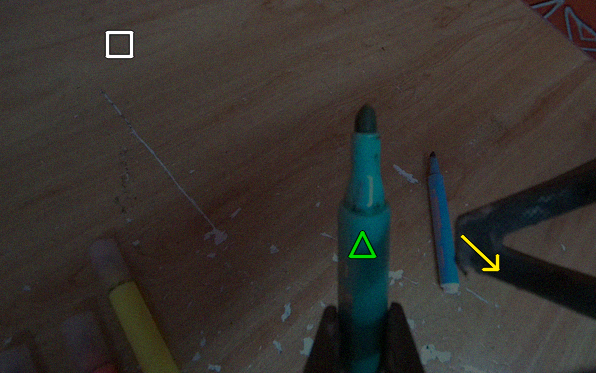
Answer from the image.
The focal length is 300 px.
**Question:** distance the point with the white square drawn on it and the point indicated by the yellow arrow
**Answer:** 378mm.

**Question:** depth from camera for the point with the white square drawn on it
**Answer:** 334mm.

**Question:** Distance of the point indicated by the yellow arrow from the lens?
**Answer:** 94mm.

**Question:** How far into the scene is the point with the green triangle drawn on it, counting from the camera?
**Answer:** 79mm.

